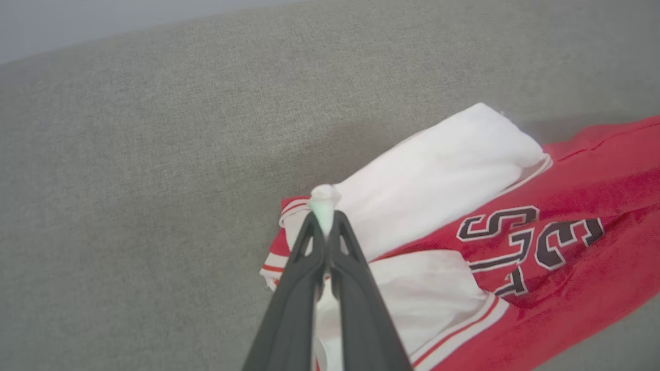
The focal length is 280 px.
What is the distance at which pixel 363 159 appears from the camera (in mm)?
247

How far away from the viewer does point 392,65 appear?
0.909 ft

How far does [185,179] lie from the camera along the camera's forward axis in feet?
0.762

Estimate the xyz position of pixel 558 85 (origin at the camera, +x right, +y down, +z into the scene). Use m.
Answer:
(0.253, -0.110, 0.293)

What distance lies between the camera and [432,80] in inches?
10.86

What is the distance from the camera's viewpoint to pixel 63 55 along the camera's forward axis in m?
0.256

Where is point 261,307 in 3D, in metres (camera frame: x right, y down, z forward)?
(-0.053, 0.094, 0.218)

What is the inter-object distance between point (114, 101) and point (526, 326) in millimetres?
407

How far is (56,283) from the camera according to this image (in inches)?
8.23

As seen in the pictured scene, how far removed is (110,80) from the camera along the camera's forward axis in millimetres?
251

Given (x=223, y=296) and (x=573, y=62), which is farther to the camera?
(x=573, y=62)

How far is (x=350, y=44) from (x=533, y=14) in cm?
25.0

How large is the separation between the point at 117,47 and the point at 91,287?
22.3 cm

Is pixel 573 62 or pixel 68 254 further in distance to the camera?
pixel 573 62

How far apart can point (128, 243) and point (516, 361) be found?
1.069 ft

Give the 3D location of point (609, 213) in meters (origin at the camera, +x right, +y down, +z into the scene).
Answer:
(0.273, 0.028, 0.261)

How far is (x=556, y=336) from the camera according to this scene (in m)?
0.232

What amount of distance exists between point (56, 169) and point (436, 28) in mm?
396

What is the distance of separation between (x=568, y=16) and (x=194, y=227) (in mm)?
505

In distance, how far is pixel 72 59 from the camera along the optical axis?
0.838 ft
